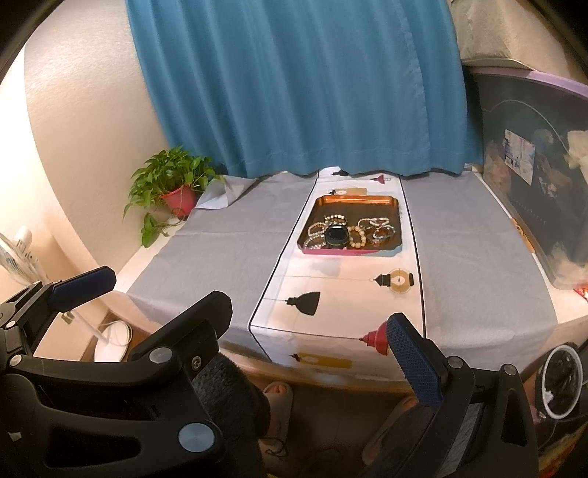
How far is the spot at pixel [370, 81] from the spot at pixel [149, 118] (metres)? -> Approximately 0.958 m.
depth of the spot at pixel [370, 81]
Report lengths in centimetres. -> Approximately 54.9 cm.
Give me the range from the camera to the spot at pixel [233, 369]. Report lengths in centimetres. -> Approximately 36.7 cm.
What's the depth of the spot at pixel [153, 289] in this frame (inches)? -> Approximately 22.8 in.
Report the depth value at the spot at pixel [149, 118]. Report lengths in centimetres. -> Approximately 77.5 cm.
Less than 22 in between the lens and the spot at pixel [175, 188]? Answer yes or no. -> No.
